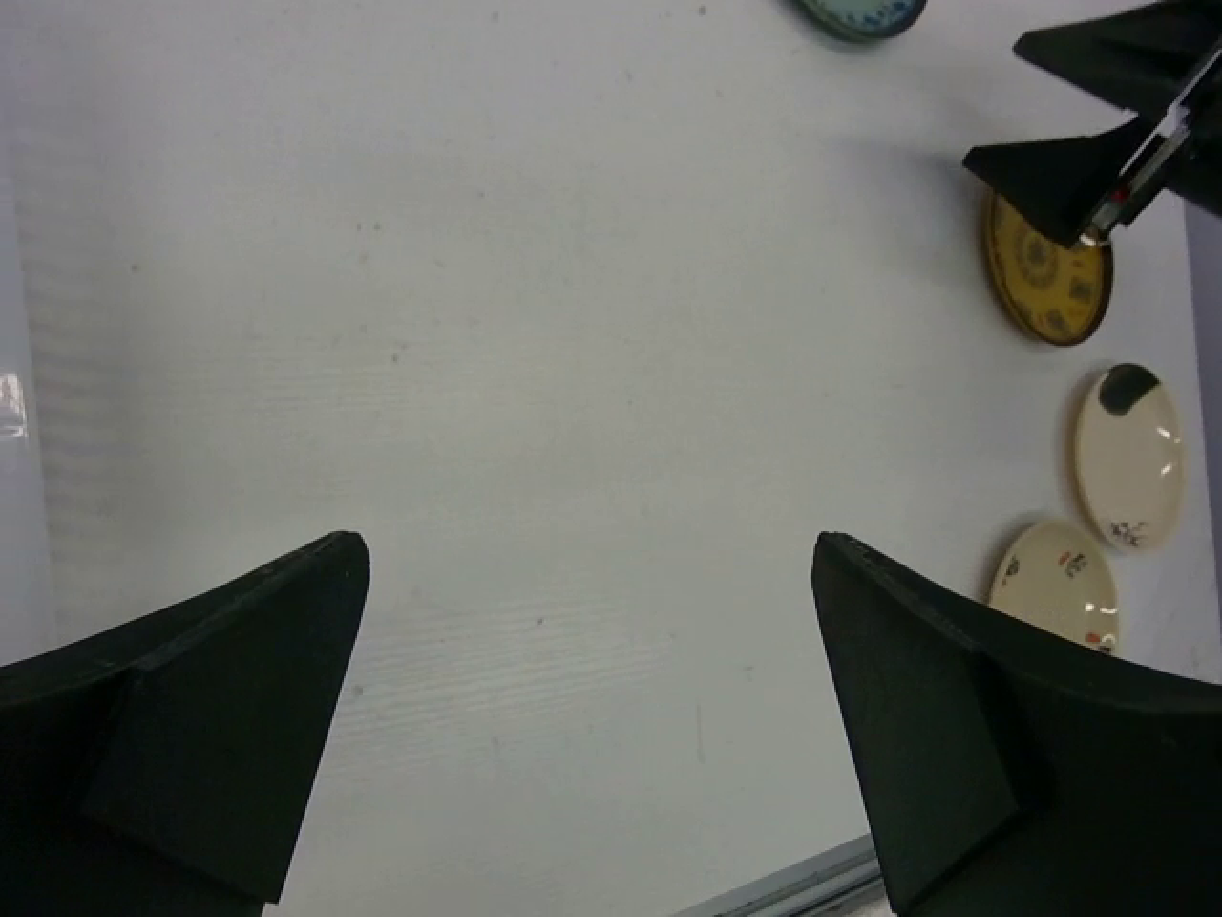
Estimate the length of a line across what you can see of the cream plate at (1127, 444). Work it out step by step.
Physical span ≈ 14.4 cm
Opposite edges: (1130, 363), (1130, 549)
Apparent span = 549 − 363 = 186 px
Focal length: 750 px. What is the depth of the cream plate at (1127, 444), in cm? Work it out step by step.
Distance = focal length × physical span / apparent span = 750 × 14.4 / 186 = 58.1 cm
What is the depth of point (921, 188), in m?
0.484
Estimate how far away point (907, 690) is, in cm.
10.4
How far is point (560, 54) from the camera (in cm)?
36.3
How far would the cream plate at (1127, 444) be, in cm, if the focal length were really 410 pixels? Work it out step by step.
Distance = focal length × physical span / apparent span = 410 × 14.4 / 186 = 31.7 cm
